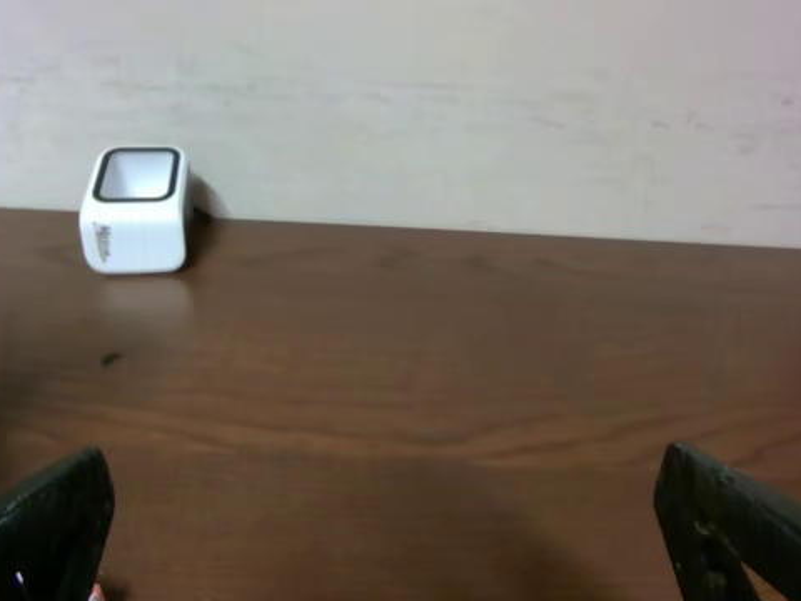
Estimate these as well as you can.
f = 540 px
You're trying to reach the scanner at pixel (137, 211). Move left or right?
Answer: left
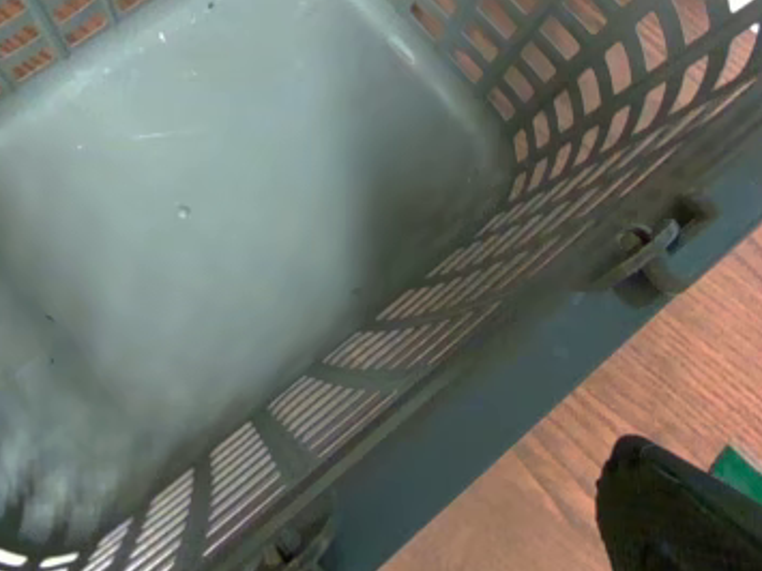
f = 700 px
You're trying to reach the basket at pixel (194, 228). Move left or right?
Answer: left
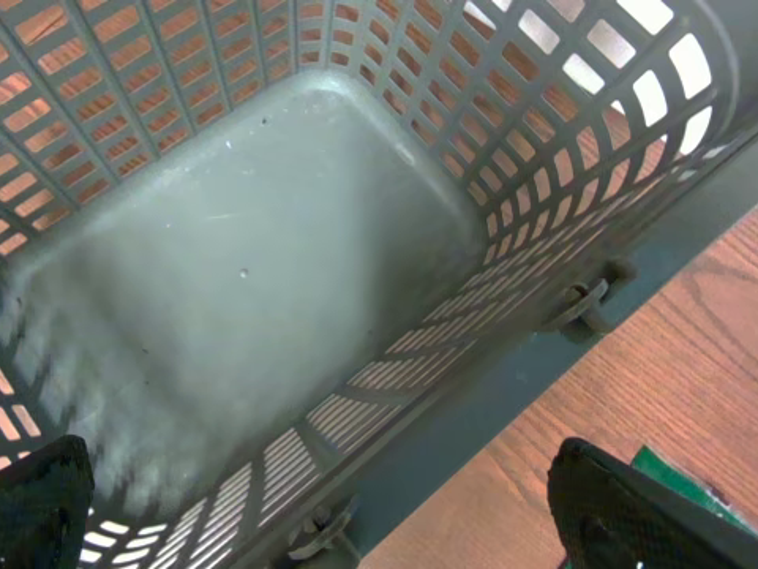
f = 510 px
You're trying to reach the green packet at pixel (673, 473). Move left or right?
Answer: right
